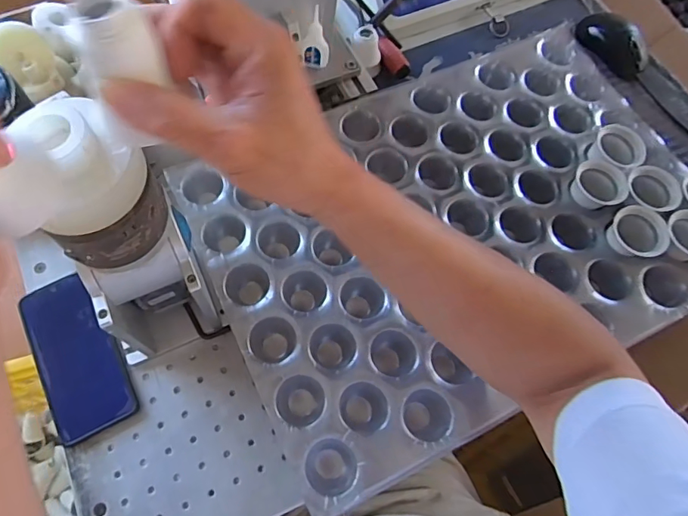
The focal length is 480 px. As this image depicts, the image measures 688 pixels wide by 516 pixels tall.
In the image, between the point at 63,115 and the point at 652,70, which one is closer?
the point at 63,115

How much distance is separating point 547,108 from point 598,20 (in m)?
0.218

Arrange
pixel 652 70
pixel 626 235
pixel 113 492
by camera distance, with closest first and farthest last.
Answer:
pixel 113 492
pixel 626 235
pixel 652 70

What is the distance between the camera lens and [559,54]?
2.125 feet

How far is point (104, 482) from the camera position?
44.0cm

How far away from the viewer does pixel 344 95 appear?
1.900ft

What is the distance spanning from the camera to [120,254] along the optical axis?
0.308 m

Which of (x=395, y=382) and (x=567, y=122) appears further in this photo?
(x=567, y=122)

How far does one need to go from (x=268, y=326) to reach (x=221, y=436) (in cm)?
11.7

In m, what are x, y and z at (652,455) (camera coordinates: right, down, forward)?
(0.170, 0.109, 0.293)

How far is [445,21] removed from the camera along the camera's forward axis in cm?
70.3

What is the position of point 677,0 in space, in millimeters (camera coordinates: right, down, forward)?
(1091, -853, 1656)

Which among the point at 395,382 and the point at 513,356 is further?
the point at 395,382

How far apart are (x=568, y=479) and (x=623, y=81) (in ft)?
1.920

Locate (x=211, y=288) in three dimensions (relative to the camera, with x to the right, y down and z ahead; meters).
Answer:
(-0.132, 0.030, 0.464)

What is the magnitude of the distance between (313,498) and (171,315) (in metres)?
0.217

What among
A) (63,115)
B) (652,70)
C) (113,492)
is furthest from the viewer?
(652,70)

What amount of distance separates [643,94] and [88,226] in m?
0.726

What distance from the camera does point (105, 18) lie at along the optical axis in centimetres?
17.9

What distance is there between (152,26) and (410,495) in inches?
22.26

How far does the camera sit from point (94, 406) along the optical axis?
1.502ft

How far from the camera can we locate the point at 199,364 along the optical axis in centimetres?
48.5

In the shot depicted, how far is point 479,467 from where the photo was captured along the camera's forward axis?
93.7 centimetres
